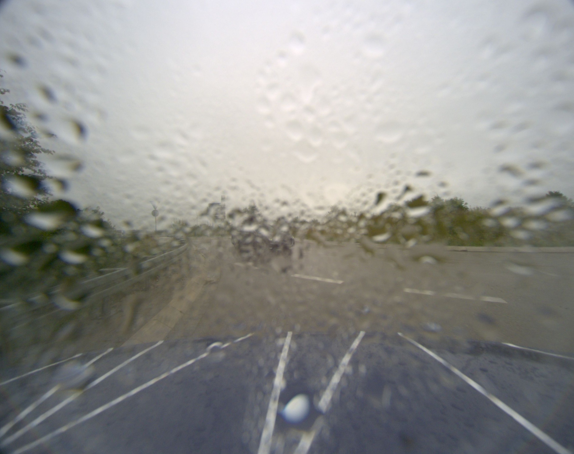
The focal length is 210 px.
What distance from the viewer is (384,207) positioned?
73.4 feet

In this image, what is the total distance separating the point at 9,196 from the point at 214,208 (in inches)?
890

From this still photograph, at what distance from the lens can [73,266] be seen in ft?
25.1

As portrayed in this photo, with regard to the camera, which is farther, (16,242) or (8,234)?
(16,242)

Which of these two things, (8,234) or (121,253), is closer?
(8,234)

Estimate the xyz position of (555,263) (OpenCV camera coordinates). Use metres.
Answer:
(8.52, 1.15, 6.70)

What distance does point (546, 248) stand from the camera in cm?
864

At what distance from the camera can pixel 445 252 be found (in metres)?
9.19

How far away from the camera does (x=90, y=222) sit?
38.2ft

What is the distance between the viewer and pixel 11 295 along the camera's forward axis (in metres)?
6.15

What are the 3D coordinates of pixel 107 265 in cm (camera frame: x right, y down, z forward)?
(-703, 150, 856)

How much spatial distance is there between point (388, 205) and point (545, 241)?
1166 cm

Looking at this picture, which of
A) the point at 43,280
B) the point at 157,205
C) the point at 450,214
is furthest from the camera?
the point at 157,205

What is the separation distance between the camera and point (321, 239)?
583 inches

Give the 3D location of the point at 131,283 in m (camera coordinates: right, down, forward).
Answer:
(-2.58, 0.93, 3.63)

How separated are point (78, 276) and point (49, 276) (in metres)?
0.63

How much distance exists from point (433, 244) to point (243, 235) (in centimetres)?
1031

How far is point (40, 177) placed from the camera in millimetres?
5718

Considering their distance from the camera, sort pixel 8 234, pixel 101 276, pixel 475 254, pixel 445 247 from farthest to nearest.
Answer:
1. pixel 445 247
2. pixel 475 254
3. pixel 101 276
4. pixel 8 234

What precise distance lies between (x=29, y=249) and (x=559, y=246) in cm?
1899

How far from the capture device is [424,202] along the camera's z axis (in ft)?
62.6

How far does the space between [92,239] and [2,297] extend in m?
3.73
